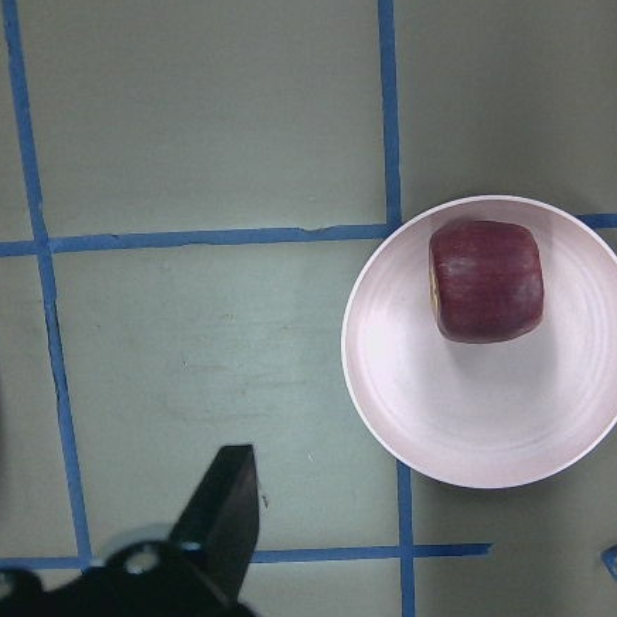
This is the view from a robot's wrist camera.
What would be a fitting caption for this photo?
A dark red apple with a cut side rests in a pale pink dish on a taped work surface.
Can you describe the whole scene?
A pale pink round dish holding a dark red, apple-like object sits on the right side of a grey-green surface. Strips of blue tape form a grid across the surface. Part of a black gripper shows at the lower left.
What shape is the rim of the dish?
Round, like a circle
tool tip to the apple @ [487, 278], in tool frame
3.0 cm to the right, 0.5 cm up, 22.9 cm forward
